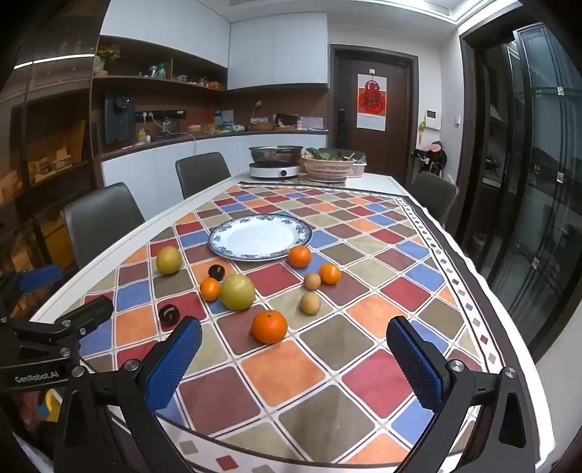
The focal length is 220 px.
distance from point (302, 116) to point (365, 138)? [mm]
744
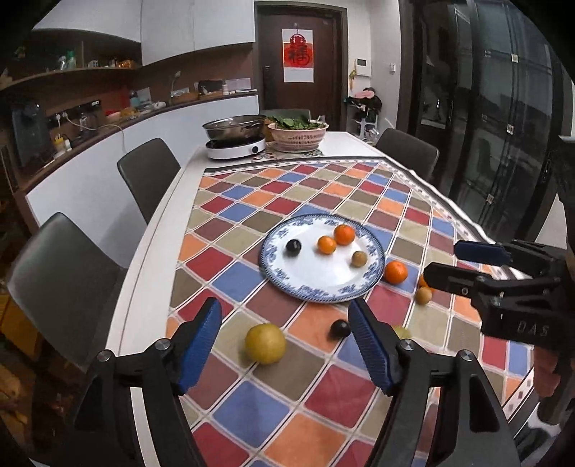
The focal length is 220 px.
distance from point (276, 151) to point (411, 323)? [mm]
811
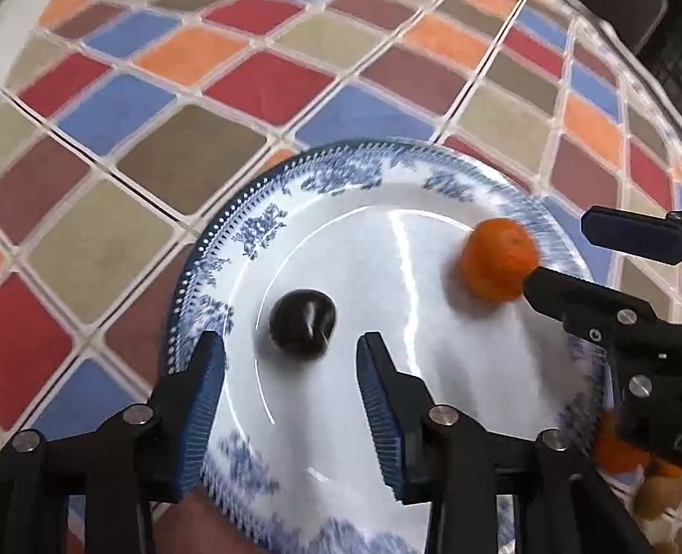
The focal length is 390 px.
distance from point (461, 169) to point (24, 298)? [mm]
248
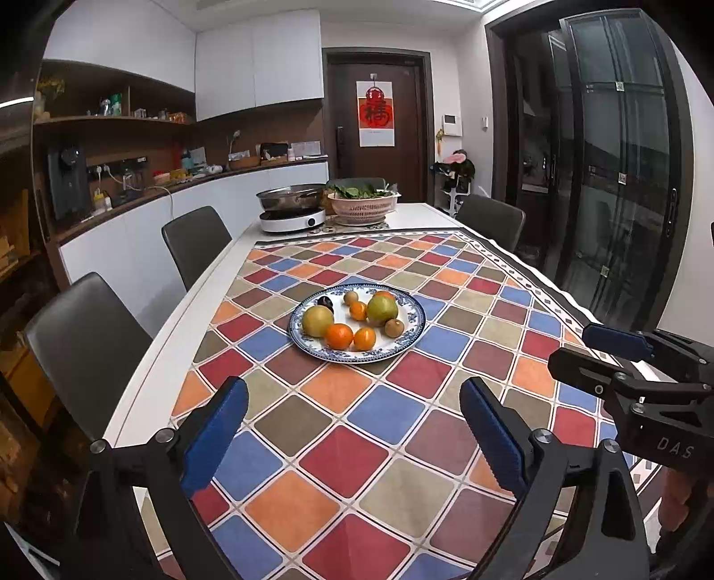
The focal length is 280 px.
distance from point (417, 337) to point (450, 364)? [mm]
62
